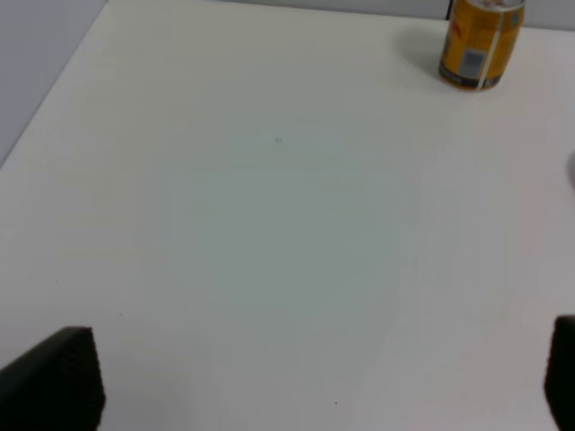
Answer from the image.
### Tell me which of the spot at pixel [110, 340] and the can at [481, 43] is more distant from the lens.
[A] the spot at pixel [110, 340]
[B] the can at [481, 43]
[B]

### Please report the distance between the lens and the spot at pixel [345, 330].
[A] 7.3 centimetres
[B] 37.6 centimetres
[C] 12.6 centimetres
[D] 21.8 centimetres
[B]

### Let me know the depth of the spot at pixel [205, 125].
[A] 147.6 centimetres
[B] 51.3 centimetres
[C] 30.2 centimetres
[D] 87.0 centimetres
[B]

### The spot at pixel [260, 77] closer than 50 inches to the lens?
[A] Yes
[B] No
[A]

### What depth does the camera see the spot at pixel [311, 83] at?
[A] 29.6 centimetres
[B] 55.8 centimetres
[B]

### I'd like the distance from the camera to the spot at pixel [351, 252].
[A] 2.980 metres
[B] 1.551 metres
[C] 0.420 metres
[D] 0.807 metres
[C]

